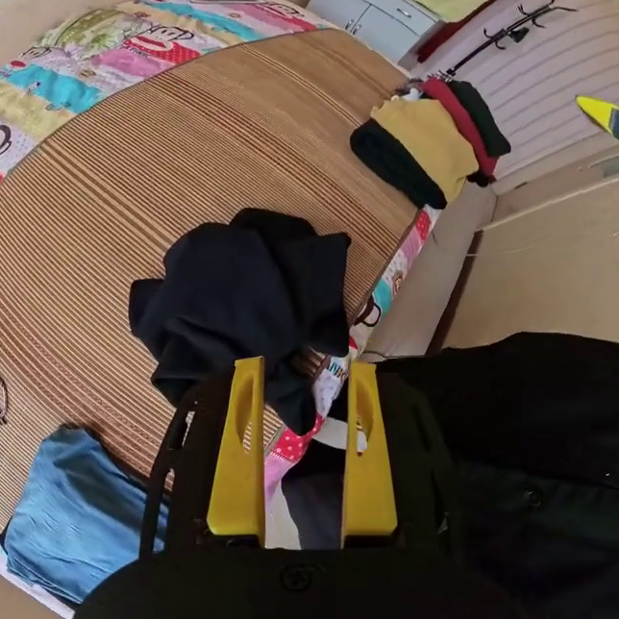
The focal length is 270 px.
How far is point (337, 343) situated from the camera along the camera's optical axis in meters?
0.413

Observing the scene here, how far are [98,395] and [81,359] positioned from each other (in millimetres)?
80

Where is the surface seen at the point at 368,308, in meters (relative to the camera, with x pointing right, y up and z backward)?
(0.113, 0.005, -0.516)

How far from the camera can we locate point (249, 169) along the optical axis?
0.539m

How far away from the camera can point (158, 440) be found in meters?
0.428

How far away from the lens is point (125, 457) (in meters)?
0.399

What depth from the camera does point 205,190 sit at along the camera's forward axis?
0.526 metres

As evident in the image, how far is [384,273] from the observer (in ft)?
1.802

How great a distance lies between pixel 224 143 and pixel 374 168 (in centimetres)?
34.5

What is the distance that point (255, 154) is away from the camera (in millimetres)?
549

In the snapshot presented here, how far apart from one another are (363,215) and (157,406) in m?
0.576

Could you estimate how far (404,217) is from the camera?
2.019 ft

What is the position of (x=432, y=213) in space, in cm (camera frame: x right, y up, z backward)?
(31.6, 26.1, -66.0)

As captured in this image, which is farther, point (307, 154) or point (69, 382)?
point (307, 154)

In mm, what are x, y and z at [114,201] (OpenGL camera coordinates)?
(-418, 258, -489)

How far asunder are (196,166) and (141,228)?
0.573 ft

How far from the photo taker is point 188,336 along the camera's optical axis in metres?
0.330

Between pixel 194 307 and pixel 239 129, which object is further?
pixel 239 129

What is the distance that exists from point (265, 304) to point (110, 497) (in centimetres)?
44.1

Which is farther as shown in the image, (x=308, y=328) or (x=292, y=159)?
(x=292, y=159)

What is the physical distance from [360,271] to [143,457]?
0.567m
